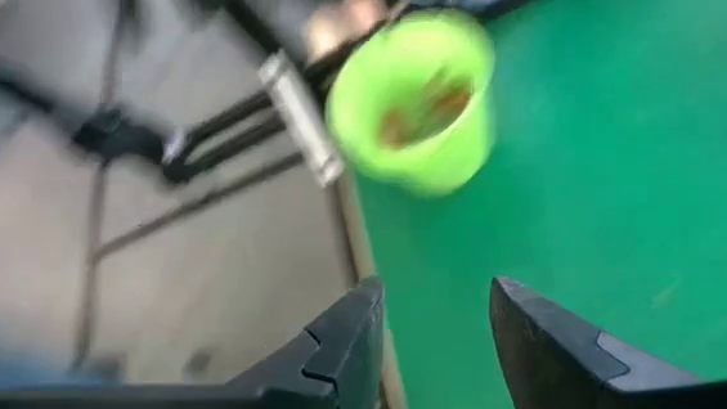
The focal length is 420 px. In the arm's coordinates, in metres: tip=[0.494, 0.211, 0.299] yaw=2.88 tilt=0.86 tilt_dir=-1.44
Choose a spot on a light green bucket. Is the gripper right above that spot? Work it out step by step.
Light green bucket: pixel (438, 43)
Where the gripper would land: (562, 380)
Error right in the picture: about -0.061 m
Error up in the picture: about 0.297 m
Picture right, in the arm's axes = (cos(yaw), sin(yaw)) = (cos(2.88), sin(2.88)) = (-0.966, 0.259)
Picture up, in the arm's axes = (-sin(yaw), cos(yaw)) = (-0.259, -0.966)
Move = error right * picture right + error up * picture up = -0.061 * (-0.966, 0.259) + 0.297 * (-0.259, -0.966) = (-0.018, -0.303) m
New position = tip + move = (0.494, 0.211) + (-0.018, -0.303) = (0.476, -0.092) m
Distance to move = sqrt((-0.018)^2 + (-0.303)^2) = 0.304 m
Lined up (within 0.02 m)? 0.304 >= 0.02, so no
